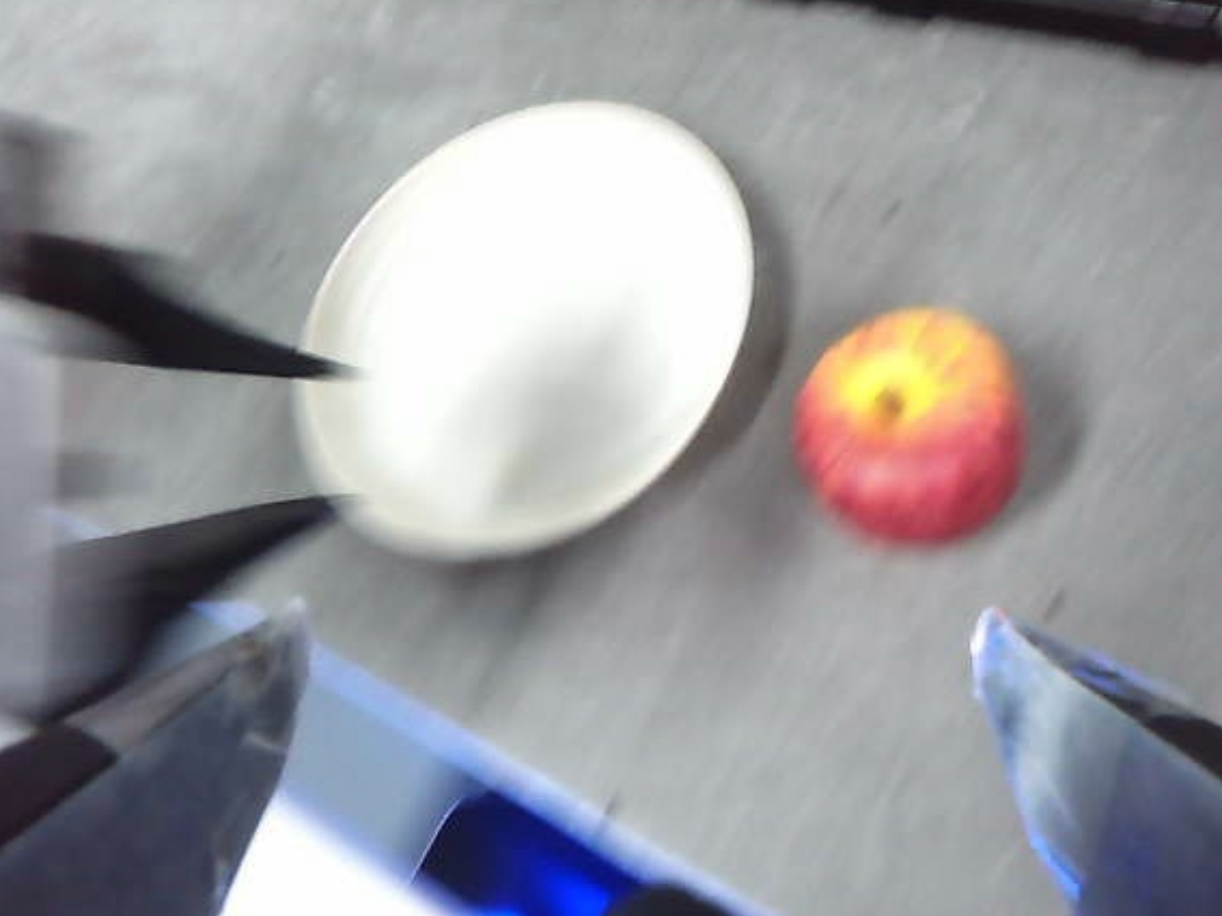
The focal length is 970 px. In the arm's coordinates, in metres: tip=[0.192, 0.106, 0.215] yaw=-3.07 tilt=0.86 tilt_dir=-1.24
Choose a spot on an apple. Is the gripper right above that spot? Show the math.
Apple: at (908, 436)
Where the gripper would land: (828, 804)
Error right in the image: about 0.038 m
Error up in the image: about 0.096 m
Image right, in the arm's axes = (cos(yaw), sin(yaw)) = (cos(-3.07), sin(-3.07)) = (-0.997, -0.072)
Image up, in the arm's axes = (-sin(yaw), cos(yaw)) = (0.072, -0.997)
Move = error right * image right + error up * image up = 0.038 * (-0.997, -0.072) + 0.096 * (0.072, -0.997) = (-0.031, -0.098) m
New position = tip + move = (0.192, 0.106) + (-0.031, -0.098) = (0.161, 0.008) m
Length of the move = sqrt((-0.031)^2 + (-0.098)^2) = 0.103 m
Lined up (within 0.02 m)? 0.103 >= 0.02, so no
